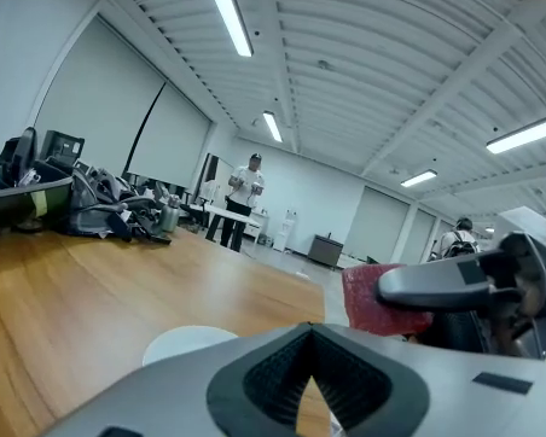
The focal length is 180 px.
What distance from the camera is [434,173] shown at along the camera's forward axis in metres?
2.327

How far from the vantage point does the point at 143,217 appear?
588mm

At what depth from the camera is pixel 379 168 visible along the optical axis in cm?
384.0

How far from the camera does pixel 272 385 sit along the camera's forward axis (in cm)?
6.4

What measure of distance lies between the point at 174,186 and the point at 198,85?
7.381 ft

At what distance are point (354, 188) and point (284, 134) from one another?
2225mm

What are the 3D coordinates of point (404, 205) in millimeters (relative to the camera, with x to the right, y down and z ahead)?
(3412, -394, 4016)

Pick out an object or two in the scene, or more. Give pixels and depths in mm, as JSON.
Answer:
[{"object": "meat", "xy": [373, 298], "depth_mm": 109}, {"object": "plate", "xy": [185, 344], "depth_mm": 217}]

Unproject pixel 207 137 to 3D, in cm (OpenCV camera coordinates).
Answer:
(-169.1, -204.3, 443.6)

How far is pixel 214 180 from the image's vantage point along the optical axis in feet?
14.026

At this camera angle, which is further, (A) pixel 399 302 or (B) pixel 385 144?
(B) pixel 385 144

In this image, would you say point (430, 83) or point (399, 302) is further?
point (430, 83)

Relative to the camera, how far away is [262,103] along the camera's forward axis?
3.391 meters

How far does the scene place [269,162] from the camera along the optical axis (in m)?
4.986

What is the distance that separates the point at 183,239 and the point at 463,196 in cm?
496.7

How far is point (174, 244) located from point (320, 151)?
14.852 feet

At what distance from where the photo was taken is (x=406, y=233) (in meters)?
3.902

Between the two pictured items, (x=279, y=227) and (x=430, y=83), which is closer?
(x=430, y=83)
